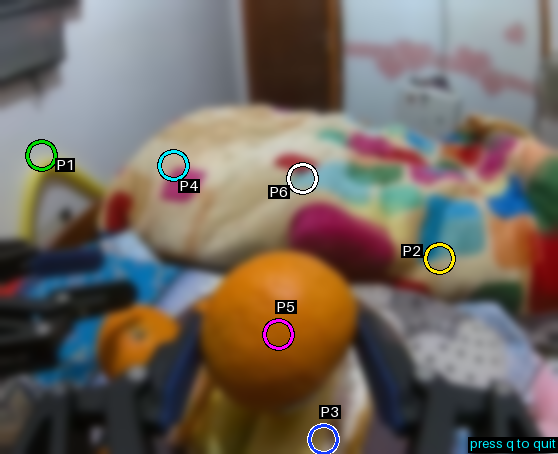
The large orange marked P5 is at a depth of 8.1 centimetres.
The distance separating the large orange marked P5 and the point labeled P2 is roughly 38.5 centimetres.
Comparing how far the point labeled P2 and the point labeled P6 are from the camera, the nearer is the point labeled P2.
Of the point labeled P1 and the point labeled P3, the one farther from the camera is the point labeled P1.
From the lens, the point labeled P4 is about 59.2 centimetres away.
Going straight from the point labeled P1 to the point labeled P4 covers 87.2 centimetres.
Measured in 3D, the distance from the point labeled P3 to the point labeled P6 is 39.7 centimetres.
